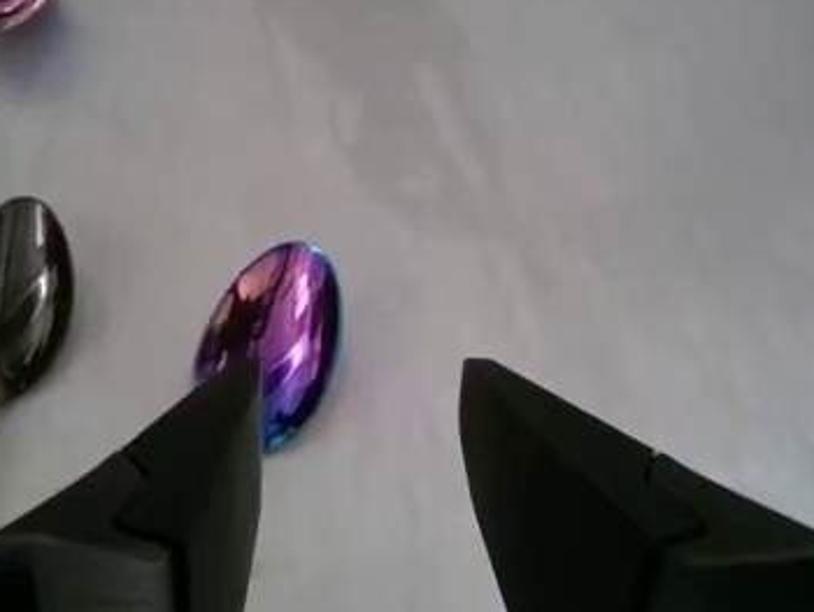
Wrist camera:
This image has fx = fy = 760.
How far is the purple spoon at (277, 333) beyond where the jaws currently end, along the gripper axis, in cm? Roughly 10.3 centimeters ahead of the tips.
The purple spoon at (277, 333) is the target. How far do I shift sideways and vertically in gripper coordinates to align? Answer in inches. Move 0.6 inches left and 1.6 inches down.
